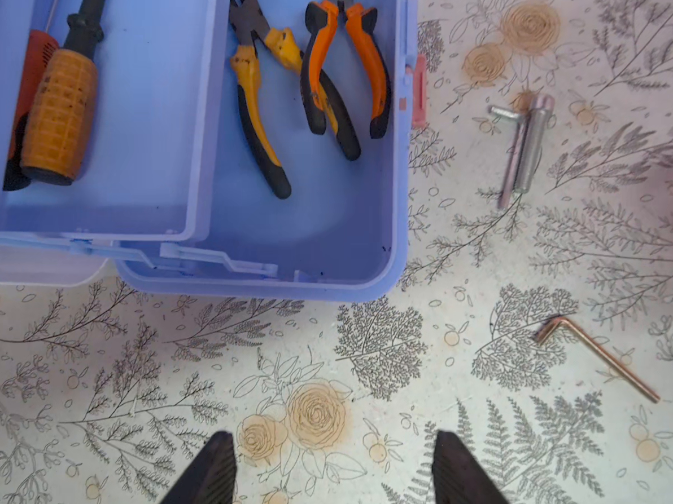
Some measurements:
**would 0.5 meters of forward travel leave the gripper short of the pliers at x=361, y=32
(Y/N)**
N

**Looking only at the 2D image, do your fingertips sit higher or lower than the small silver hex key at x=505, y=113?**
lower

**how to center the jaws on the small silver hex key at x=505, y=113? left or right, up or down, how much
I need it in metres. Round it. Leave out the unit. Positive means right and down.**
[0.12, -0.04]

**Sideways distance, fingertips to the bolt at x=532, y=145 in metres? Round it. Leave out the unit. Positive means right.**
0.13

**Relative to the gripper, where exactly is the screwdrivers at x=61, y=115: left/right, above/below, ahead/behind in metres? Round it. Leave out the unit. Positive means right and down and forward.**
[-0.13, -0.05, 0.13]

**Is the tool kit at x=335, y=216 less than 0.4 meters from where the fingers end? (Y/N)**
Y

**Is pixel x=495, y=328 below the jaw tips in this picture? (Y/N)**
N

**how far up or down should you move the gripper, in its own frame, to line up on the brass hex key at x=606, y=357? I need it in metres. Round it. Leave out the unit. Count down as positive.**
0.07

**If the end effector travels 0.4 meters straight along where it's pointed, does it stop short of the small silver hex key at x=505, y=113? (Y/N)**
N

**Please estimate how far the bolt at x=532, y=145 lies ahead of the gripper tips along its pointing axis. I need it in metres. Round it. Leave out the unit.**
0.19

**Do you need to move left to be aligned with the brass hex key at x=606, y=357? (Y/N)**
N

